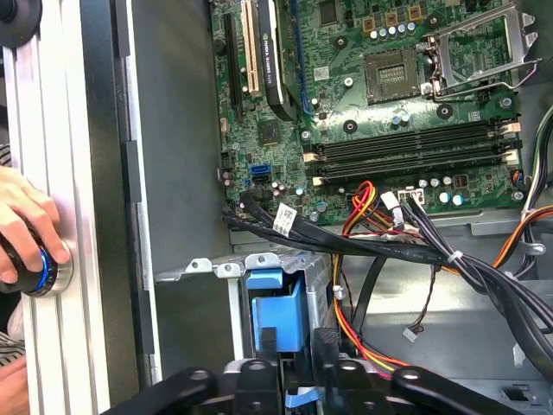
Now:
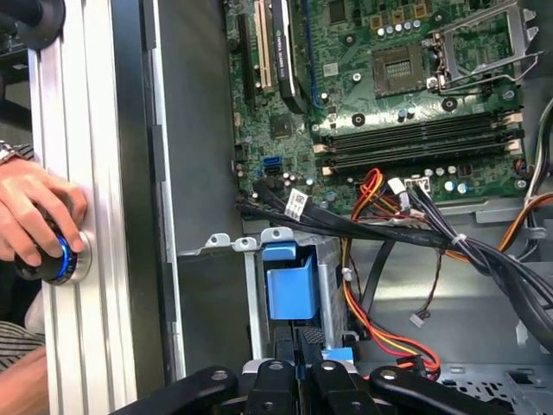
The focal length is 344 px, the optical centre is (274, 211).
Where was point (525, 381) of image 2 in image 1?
[521, 398]
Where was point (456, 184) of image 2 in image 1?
[451, 195]
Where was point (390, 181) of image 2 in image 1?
[383, 196]
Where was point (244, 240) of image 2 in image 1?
[228, 266]
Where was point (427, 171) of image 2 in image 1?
[421, 182]
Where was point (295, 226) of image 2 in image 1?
[283, 241]
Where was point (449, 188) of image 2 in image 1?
[444, 199]
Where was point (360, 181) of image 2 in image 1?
[352, 192]
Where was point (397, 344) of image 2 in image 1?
[391, 366]
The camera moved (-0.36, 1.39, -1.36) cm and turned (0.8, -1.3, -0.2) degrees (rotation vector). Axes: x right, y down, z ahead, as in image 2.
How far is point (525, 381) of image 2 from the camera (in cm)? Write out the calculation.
Same point in image 1: (521, 398)
Lens distortion: small
With the camera's turn undone = (521, 398) rotated by (-0.8, 1.3, 0.2) degrees = (534, 408)
Parallax in y = 408 − 381 = 27 px
Pixels from centre = 408 − 211 = 197 px
Depth = (focal length × move down − pixels from centre × move ahead) / parallax = (344 × 1.39 − 197 × (-1.36)) / 27 = (478.16 − (-267.92)) / 27 = 746.08 / 27 = 27.6 cm
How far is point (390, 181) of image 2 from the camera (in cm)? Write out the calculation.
Same point in image 1: (383, 196)
Lens distortion: small
With the camera's turn undone = (383, 196) rotated by (-0.8, 1.3, 0.2) degrees = (392, 201)
Parallax in y = 201 − 181 = 20 px
Pixels from centre = 201 − 211 = -10 px
Depth = (focal length × move down − pixels from centre × move ahead) / parallax = (344 × 1.39 − (-10) × (-1.36)) / 20 = (478.16 − 13.6) / 20 = 464.56 / 20 = 23.2 cm
